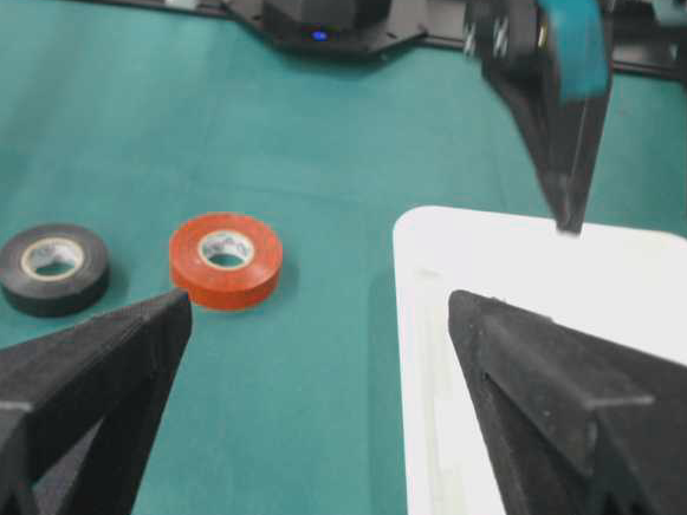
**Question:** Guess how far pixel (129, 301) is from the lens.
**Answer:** 476 mm

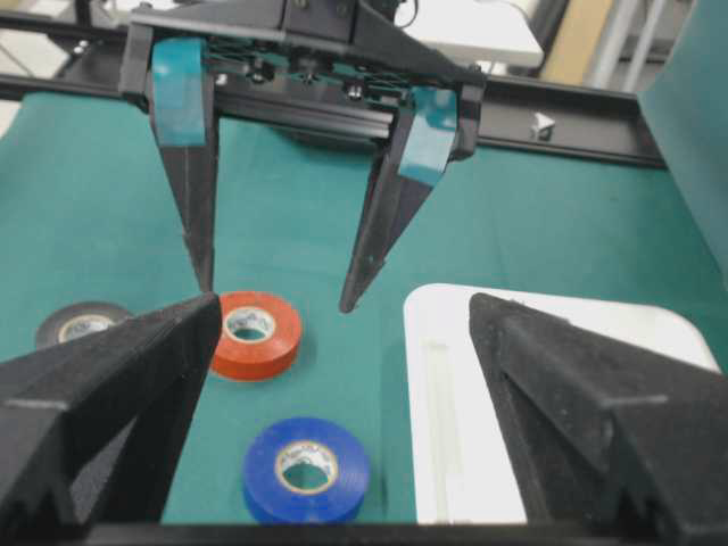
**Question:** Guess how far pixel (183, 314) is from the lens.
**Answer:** 132 mm

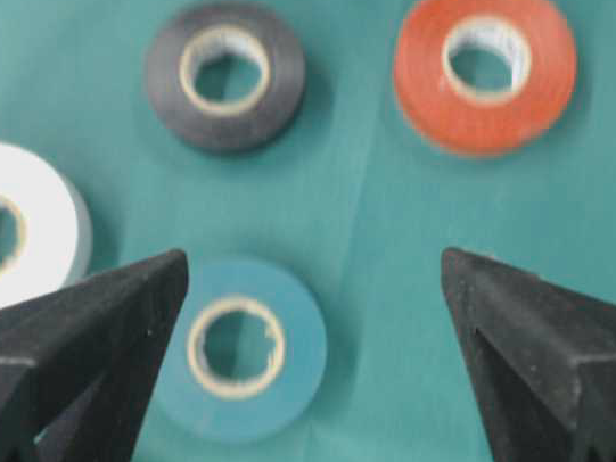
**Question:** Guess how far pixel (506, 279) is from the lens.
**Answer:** 119 mm

